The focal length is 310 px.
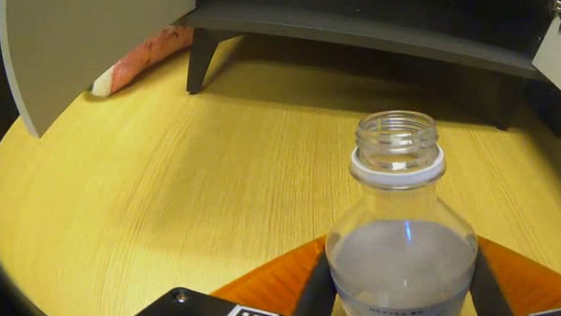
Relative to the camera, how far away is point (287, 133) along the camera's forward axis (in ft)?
1.109

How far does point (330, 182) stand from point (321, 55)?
11.19 inches

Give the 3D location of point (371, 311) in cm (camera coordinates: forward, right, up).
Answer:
(10.2, 2.7, -6.8)

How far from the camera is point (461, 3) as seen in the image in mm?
423

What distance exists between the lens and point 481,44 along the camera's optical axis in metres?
0.301

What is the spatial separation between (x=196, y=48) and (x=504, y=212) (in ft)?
1.317

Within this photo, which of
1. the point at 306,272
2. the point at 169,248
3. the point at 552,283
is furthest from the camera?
the point at 169,248

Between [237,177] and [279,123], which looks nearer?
[237,177]

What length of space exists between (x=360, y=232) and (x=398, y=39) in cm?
27.2

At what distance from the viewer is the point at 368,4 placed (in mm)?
370

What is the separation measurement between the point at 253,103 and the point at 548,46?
14.73 inches

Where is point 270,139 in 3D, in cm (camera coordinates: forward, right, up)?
(33.3, -1.1, 2.2)

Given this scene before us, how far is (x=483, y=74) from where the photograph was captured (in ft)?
1.218

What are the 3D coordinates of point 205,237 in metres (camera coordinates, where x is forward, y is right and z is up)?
(0.247, -0.067, -0.074)

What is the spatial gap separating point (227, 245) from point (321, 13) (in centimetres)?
29.5

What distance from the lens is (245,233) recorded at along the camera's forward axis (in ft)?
0.824

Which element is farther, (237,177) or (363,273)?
(237,177)

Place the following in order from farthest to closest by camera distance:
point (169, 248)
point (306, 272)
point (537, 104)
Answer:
point (537, 104) → point (169, 248) → point (306, 272)

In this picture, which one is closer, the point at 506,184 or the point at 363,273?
the point at 363,273

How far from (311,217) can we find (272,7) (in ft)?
0.869

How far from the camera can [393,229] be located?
0.325 ft

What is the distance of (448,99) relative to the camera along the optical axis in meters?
0.393

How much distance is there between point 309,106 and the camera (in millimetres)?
374
